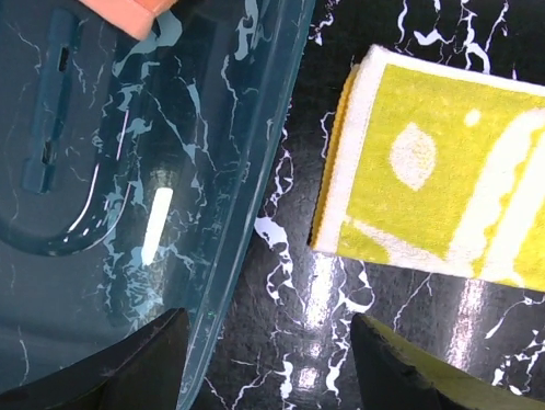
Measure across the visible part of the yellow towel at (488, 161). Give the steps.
True span ≈ 12.5 cm
Edge pixels: (466, 276), (505, 79)
Apparent span = √((505 - 466)² + (276 - 79)²) = 201 px
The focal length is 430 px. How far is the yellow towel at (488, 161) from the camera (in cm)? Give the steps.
Depth = focal length × true span / apparent span = 430 × 12.5 / 201 = 26.7 cm
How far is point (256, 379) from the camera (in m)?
0.30
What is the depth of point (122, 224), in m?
0.27
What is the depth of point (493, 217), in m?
0.28
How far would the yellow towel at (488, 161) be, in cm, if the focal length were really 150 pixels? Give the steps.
Depth = focal length × true span / apparent span = 150 × 12.5 / 201 = 9.3 cm
